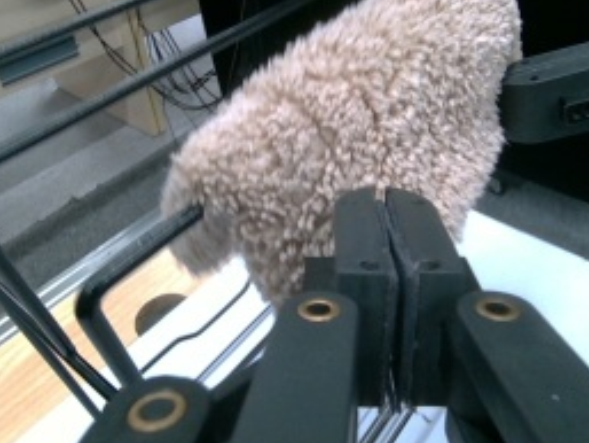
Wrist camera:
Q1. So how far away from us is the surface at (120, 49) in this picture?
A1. 1414 millimetres

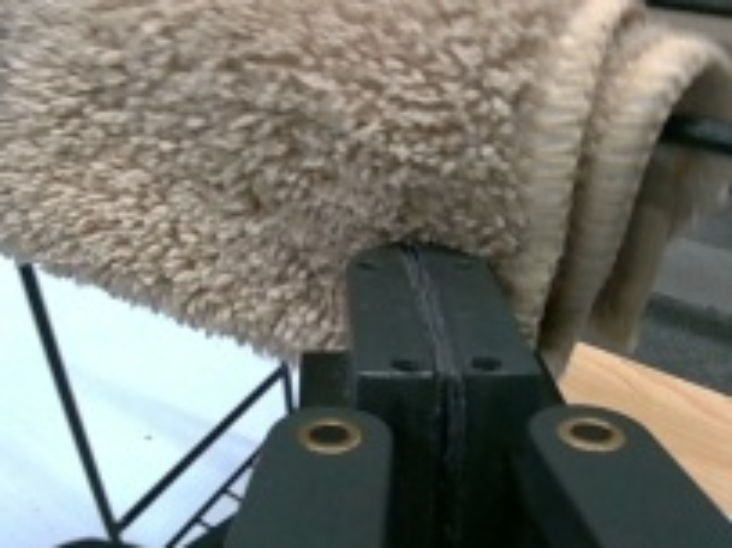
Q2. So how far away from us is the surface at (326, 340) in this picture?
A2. 127 millimetres

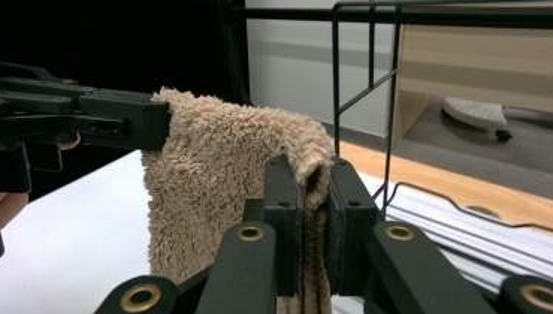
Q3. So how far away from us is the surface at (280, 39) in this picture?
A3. 1658 millimetres

